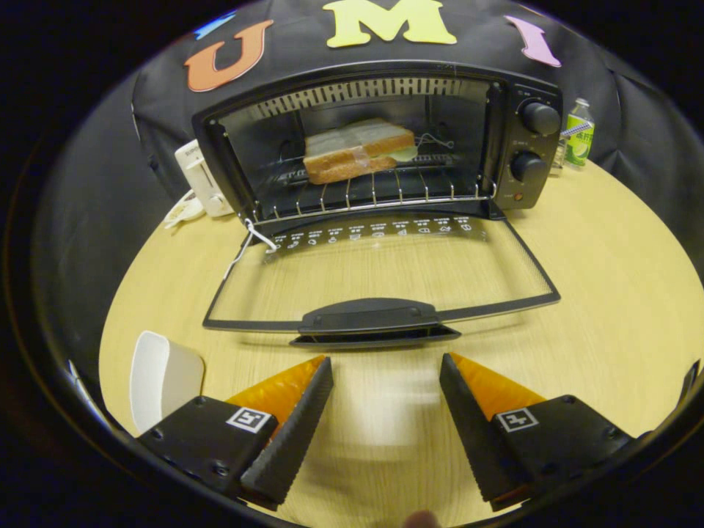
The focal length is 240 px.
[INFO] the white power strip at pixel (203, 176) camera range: 25.1 cm
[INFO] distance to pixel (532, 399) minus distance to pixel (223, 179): -12.2 cm
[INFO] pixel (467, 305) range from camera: 15.1 cm
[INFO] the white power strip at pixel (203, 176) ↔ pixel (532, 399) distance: 39.8 cm
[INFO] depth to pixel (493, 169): 16.3 cm
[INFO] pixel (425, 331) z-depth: 13.0 cm
